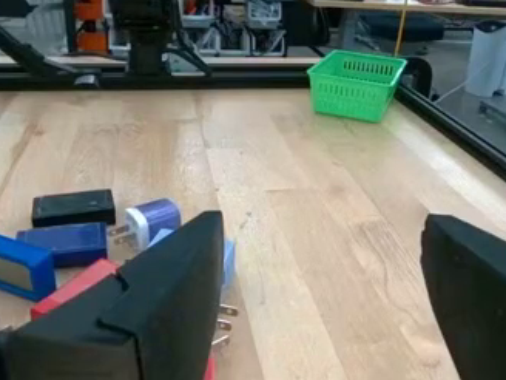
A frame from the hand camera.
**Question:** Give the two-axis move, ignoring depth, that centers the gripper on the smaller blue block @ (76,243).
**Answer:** Correction is 149 millimeters to the left and 131 millimeters down.

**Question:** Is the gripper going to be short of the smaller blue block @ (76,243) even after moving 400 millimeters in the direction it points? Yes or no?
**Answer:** No.

